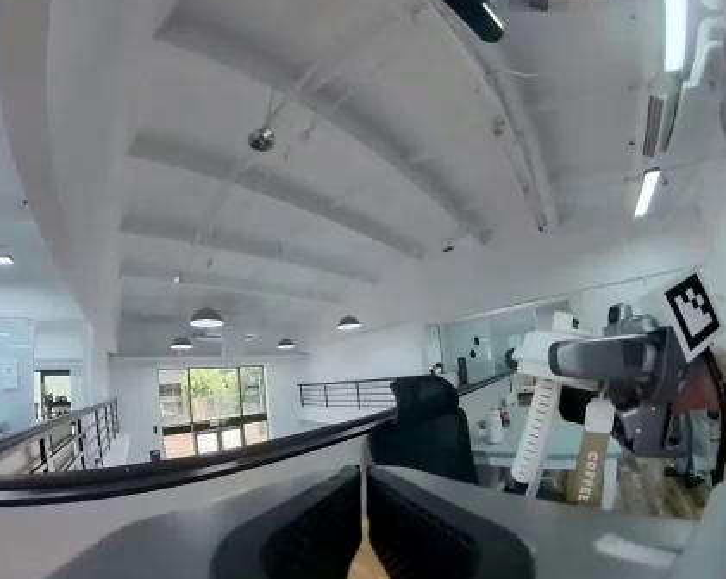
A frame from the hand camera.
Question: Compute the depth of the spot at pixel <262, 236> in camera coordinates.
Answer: I'd say 180.3 in.

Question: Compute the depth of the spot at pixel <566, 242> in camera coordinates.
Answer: I'd say 168.9 in.

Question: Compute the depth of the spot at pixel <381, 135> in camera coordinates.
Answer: I'd say 112.0 in.

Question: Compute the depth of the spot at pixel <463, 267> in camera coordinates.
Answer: I'd say 216.7 in.

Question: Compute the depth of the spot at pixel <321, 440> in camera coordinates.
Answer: I'd say 26.9 in.

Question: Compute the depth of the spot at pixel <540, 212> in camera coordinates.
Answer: I'd say 154.6 in.

